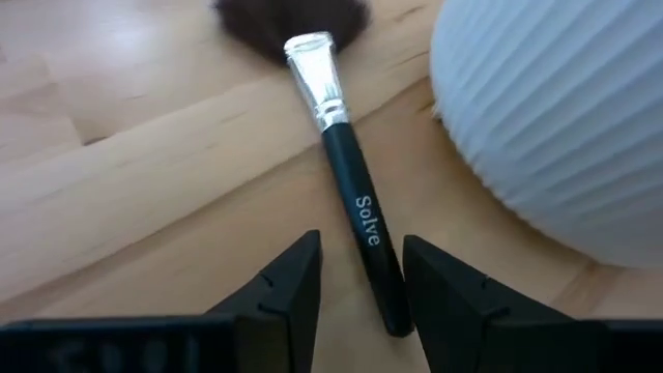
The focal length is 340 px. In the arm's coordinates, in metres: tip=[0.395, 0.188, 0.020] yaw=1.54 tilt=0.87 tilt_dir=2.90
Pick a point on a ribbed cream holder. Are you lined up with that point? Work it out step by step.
Ribbed cream holder: at (559, 124)
Going straight down, the gripper lands at: (365, 247)
Error right in the picture ≈ 0.035 m
Error up in the picture ≈ 0.019 m
Picture right, in the arm's axes = (cos(yaw), sin(yaw)) = (cos(1.54), sin(1.54)) = (0.031, 1.000)
Picture up, in the arm's axes = (-sin(yaw), cos(yaw)) = (-1.000, 0.031)
Move = error right * picture right + error up * picture up = 0.035 * (0.031, 1.000) + 0.019 * (-1.000, 0.031) = (-0.018, 0.036) m
New position = tip + move = (0.395, 0.188) + (-0.018, 0.036) = (0.377, 0.224) m
Length of the move = sqrt((-0.018)^2 + 0.036^2) = 0.040 m
Lined up (within 0.02 m)? 0.040 >= 0.02, so no
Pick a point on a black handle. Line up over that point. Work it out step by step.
Black handle: at (347, 176)
Going straight down, the gripper lands at: (365, 247)
Error right in the picture ≈ -0.007 m
Error up in the picture ≈ 0.023 m
Picture right, in the arm's axes = (cos(yaw), sin(yaw)) = (cos(1.54), sin(1.54)) = (0.031, 1.000)
Picture up, in the arm's axes = (-sin(yaw), cos(yaw)) = (-1.000, 0.031)
Move = error right * picture right + error up * picture up = -0.007 * (0.031, 1.000) + 0.023 * (-1.000, 0.031) = (-0.023, -0.006) m
New position = tip + move = (0.395, 0.188) + (-0.023, -0.006) = (0.372, 0.182) m
Length of the move = sqrt((-0.023)^2 + (-0.006)^2) = 0.024 m
Already lined up (within 0.02 m)? 0.024 >= 0.02, so no
